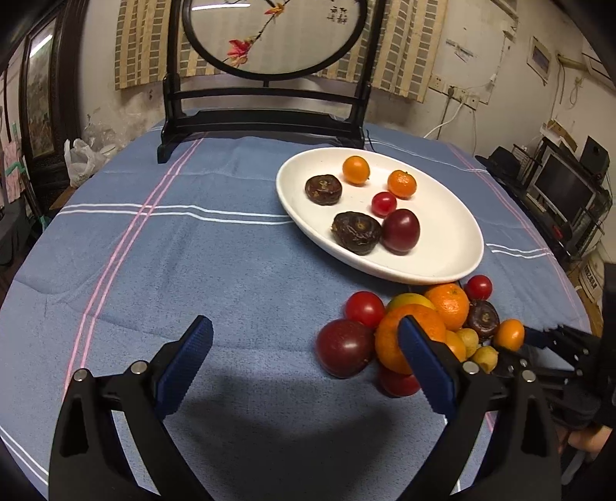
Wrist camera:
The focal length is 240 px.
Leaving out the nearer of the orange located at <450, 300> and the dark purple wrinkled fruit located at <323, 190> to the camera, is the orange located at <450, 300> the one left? no
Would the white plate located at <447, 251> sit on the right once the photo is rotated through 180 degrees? no
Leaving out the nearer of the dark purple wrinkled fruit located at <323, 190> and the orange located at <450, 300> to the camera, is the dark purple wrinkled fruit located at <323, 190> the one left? yes
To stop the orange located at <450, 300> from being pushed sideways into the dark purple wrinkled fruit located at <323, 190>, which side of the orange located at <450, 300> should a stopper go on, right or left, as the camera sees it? left
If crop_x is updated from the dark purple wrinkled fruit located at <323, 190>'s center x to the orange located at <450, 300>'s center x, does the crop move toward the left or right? right
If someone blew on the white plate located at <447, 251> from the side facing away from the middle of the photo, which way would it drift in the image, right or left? left
